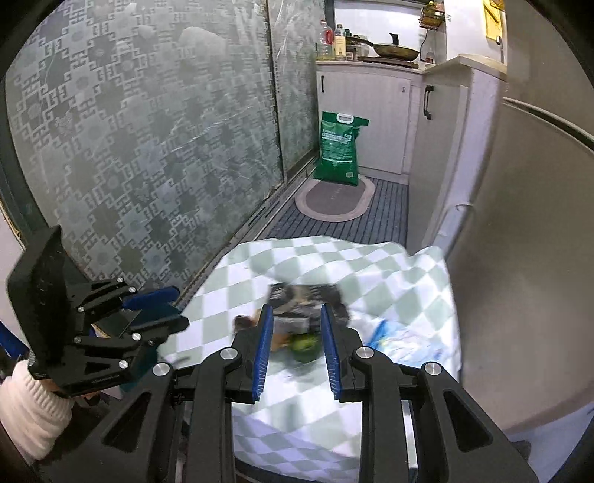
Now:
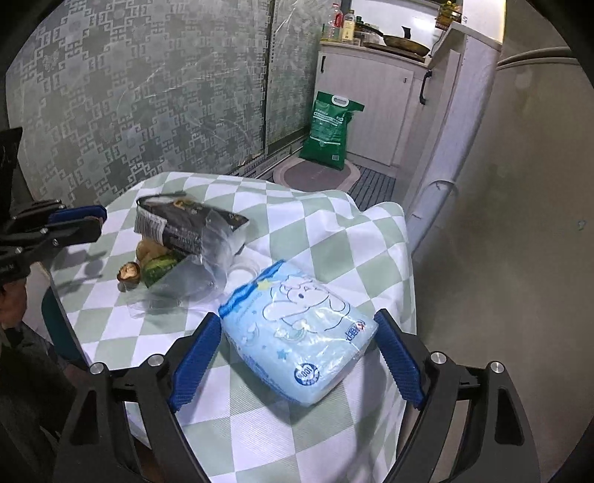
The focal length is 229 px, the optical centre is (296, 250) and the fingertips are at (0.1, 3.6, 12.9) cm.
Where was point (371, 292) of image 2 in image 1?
[435, 327]
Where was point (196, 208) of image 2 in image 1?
[320, 296]
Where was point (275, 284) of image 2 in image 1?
[390, 339]
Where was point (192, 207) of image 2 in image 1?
[318, 296]
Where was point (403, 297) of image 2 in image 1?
[454, 325]
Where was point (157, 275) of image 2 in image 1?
[310, 351]
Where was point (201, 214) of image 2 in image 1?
[327, 304]
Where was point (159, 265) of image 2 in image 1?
[307, 345]
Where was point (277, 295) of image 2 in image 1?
[393, 347]
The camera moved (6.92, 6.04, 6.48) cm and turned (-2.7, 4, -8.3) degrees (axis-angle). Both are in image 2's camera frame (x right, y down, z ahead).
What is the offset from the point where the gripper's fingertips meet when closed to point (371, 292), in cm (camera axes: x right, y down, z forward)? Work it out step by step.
In image 1: (435, 327)
Lens distortion: too large to triangulate
Depth ~ 13.9 cm
Right of the camera ~ 4.8 cm
Down from the camera ~ 2.6 cm
From the fingertips = (right, down, depth) - fingertips = (4.8, 2.6, 13.9) - (0.1, 3.6, 12.9) = (4.7, -1.0, 1.0) cm
Would the fingertips close on that exact spot? maybe
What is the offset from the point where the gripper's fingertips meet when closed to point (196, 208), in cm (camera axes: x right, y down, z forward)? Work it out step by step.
In image 1: (320, 296)
Lens distortion: too large to triangulate
Depth ~ 14.1 cm
Right of the camera ~ -6.7 cm
Down from the camera ~ -2.8 cm
From the fingertips = (right, down, depth) - fingertips = (-6.7, -2.8, 14.1) - (0.1, 3.6, 12.9) = (-6.8, -6.4, 1.2) cm
Would the fingertips close on that exact spot? no
